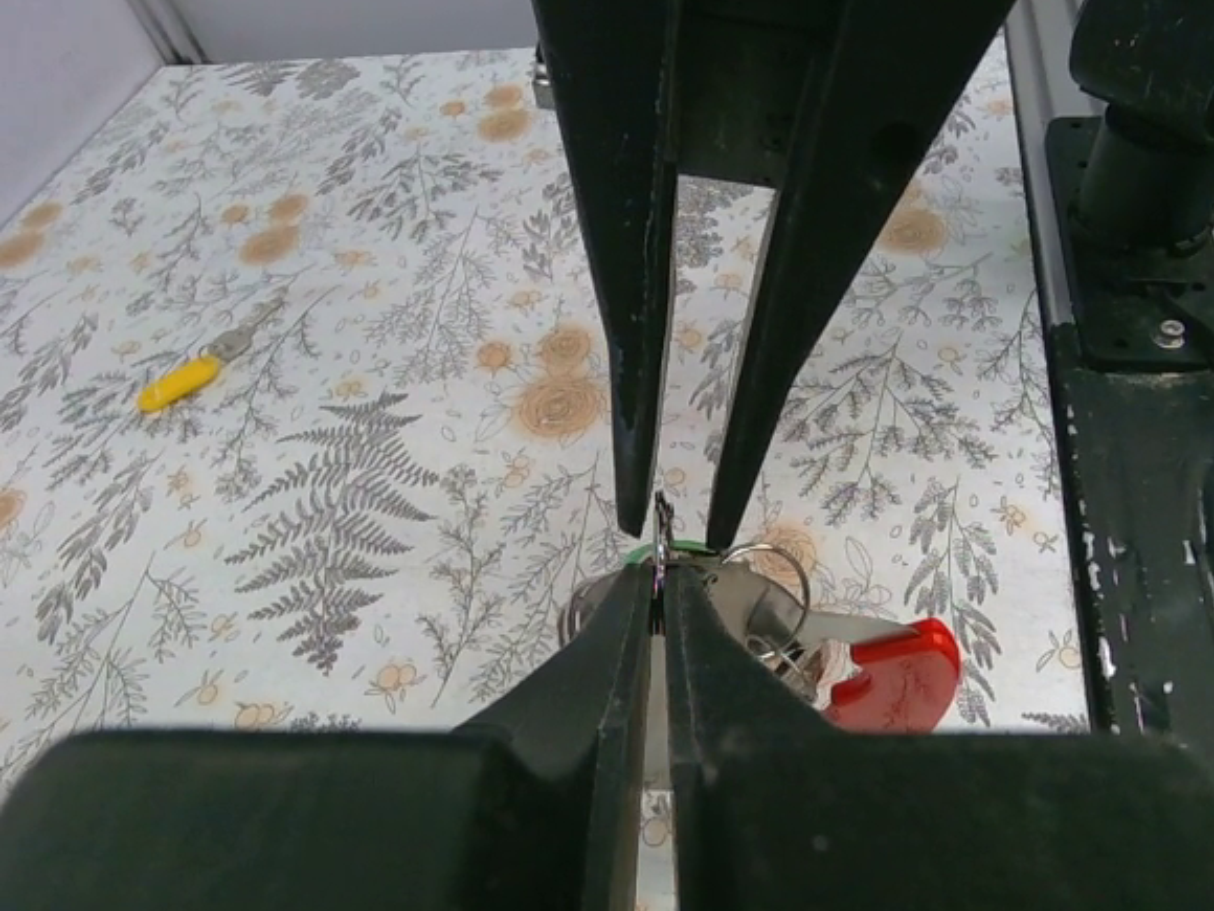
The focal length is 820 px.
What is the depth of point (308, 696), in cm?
33.1
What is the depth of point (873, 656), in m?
0.166
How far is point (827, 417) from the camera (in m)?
0.381
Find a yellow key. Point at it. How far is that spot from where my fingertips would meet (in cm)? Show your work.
Where the fingertips would meet: at (654, 579), depth ≈ 14.9 cm
Yellow key: at (189, 378), depth ≈ 45.2 cm
Forward = object depth − fingertip depth = 45.2 − 14.9 = 30.3 cm
Right of the fingertips ≈ -26.8 cm
Down from the fingertips ≈ -7.4 cm
Distance = √(forward² + right² + down²) = √(30.3² + (-26.8)² + (-7.4)²) = 41.1 cm
